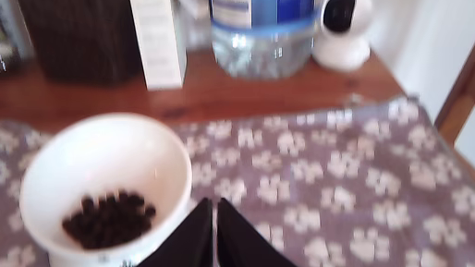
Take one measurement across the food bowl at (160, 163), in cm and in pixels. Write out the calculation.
Actual span: about 12.9 cm
Edge pixels: (39, 244), (177, 137)
Apparent span = sqrt((177 - 39)^2 + (244 - 137)^2) = 175 px
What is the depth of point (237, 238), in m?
0.101
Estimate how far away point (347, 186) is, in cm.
39.7
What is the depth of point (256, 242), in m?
0.099
